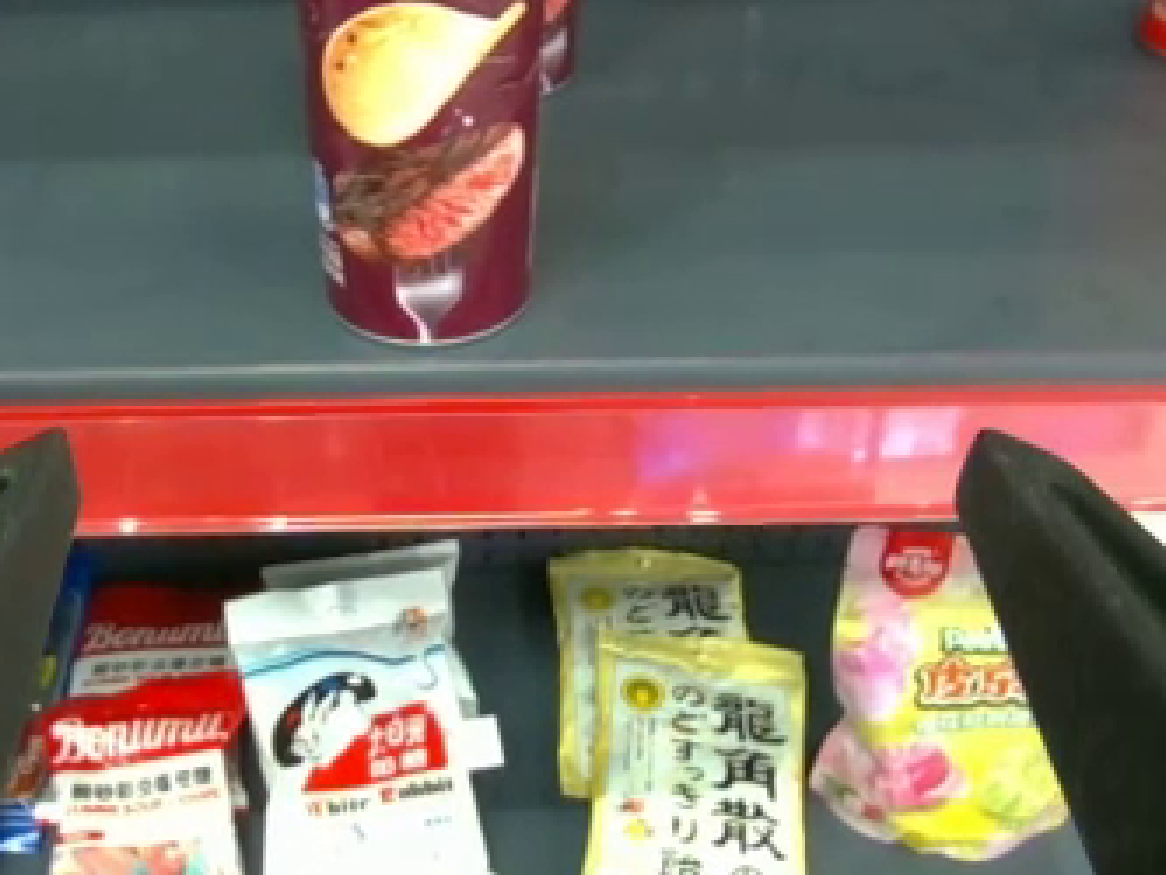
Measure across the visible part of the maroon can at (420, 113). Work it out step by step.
Physical span ≈ 6.0 cm
Edges: (309, 113), (537, 113)
Span in the image = 537 − 309 = 228 px
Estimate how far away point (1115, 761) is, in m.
0.10
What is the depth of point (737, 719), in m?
0.71
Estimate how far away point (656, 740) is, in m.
0.70
